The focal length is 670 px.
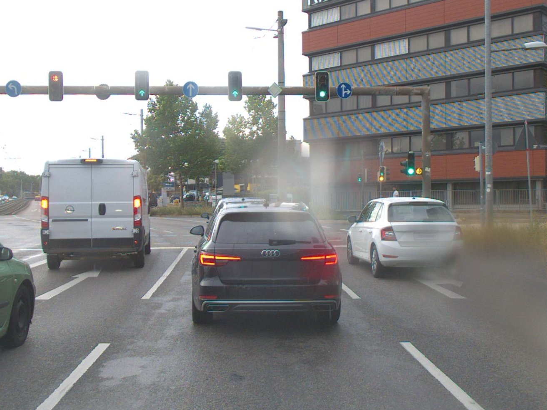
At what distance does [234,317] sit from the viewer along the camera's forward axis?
727 centimetres

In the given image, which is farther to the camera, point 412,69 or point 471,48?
point 412,69

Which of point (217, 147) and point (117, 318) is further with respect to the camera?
point (217, 147)

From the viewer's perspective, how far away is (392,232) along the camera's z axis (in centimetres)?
1226

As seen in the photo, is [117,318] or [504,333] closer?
[504,333]

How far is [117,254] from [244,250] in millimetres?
7631

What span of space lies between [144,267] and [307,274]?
759 cm

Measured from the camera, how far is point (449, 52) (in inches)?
2121

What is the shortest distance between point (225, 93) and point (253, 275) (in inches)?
727

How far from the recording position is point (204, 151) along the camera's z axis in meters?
55.4

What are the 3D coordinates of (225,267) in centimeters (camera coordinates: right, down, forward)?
(-53, 66, 739)

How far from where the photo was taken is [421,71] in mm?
55639

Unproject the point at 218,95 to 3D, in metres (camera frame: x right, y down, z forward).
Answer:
(-2.06, -3.93, 25.09)

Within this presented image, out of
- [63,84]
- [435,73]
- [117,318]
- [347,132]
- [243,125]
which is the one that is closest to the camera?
[117,318]

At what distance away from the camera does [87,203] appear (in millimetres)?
13571

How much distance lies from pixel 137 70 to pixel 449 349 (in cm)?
1982

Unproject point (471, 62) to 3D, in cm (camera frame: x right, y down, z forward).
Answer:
(1549, -1060, 5262)

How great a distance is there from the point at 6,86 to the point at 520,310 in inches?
809

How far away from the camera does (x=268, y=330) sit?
7270 millimetres

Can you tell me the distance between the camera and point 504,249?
14.2m

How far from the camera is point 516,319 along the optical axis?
834 centimetres

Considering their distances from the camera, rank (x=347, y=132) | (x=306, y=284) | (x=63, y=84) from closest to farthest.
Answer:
1. (x=306, y=284)
2. (x=63, y=84)
3. (x=347, y=132)

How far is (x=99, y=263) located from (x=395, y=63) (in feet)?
151
